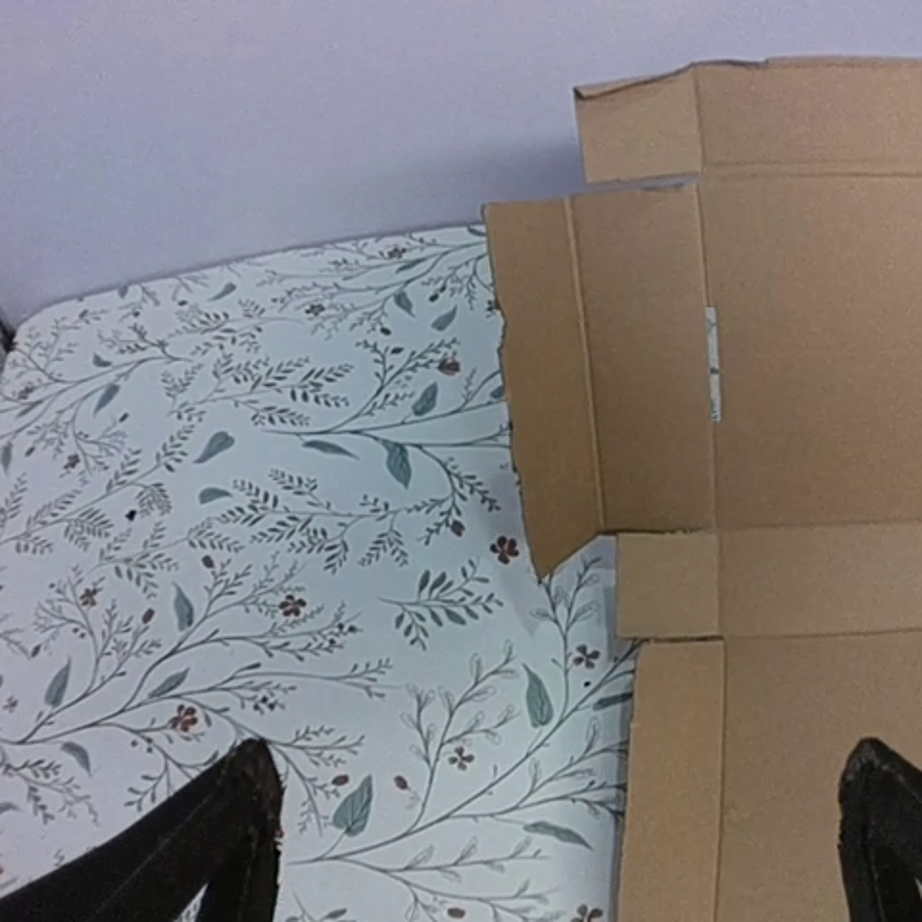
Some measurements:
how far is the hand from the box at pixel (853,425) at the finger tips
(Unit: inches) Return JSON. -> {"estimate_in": 10.4}
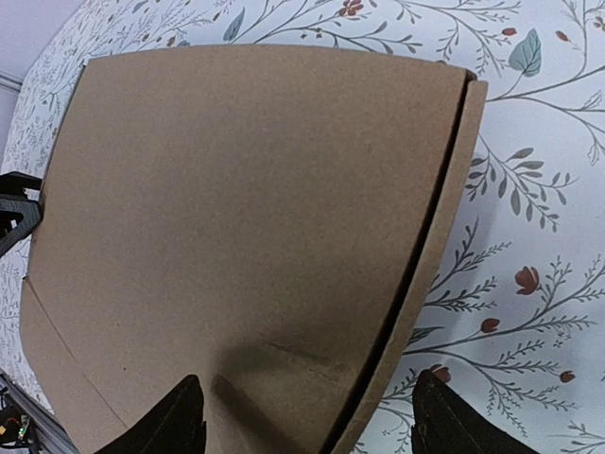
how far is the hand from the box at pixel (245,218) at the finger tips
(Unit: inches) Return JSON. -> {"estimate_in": 2.3}
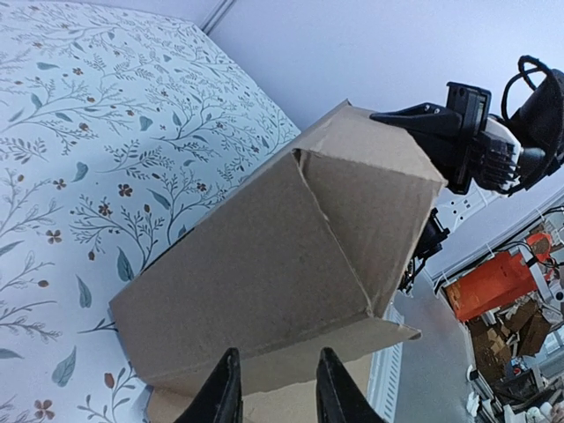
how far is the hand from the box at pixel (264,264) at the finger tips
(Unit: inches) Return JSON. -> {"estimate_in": 1.6}
